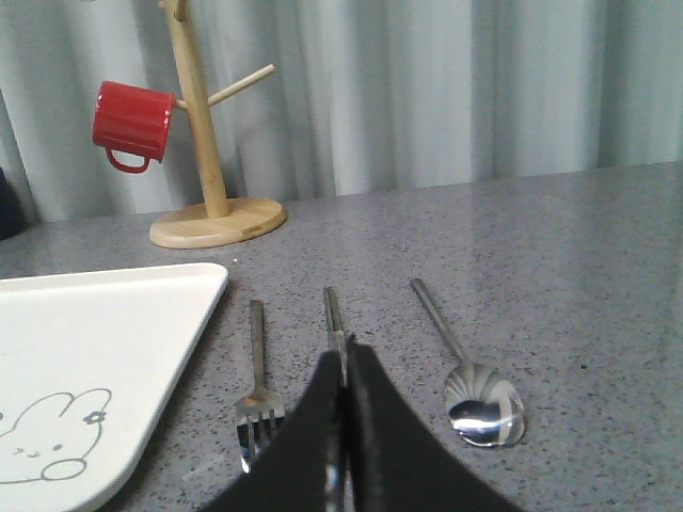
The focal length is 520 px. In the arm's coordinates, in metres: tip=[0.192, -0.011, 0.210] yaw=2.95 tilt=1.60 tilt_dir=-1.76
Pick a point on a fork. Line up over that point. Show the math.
Fork: pixel (257, 373)
Where the gripper would land: below the image
Offset right in the image ≈ -0.064 m
Offset up in the image ≈ 0.167 m
Image right, in the arm's axes = (cos(yaw), sin(yaw)) = (cos(2.95), sin(2.95)) = (-0.982, 0.190)
Image up, in the arm's axes = (-sin(yaw), cos(yaw)) = (-0.190, -0.982)
Move = offset right · image right + offset up · image up = -0.064 · (-0.982, 0.190) + 0.167 · (-0.190, -0.982) = (0.031, -0.176) m
Target = tip + move = (0.192, -0.011) + (0.031, -0.176) = (0.223, -0.187) m
Distance to move = √(0.031² + (-0.176)²) = 0.179 m
Lined up before the move (within 0.02 m)? 0.179 ≥ 0.02, so no
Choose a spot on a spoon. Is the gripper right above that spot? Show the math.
Spoon: pixel (470, 373)
Where the gripper would land: below the image
Offset right in the image ≈ 0.056 m
Offset up in the image ≈ 0.150 m
Image right, in the arm's axes = (cos(yaw), sin(yaw)) = (cos(2.95), sin(2.95)) = (-0.982, 0.190)
Image up, in the arm's axes = (-sin(yaw), cos(yaw)) = (-0.190, -0.982)
Move = offset right · image right + offset up · image up = 0.056 · (-0.982, 0.190) + 0.150 · (-0.190, -0.982) = (-0.083, -0.137) m
Target = tip + move = (0.192, -0.011) + (-0.083, -0.137) = (0.109, -0.148) m
Distance to move = √((-0.083)² + (-0.137)²) = 0.160 m
Lined up (within 0.02 m)? 0.160 ≥ 0.02, so no
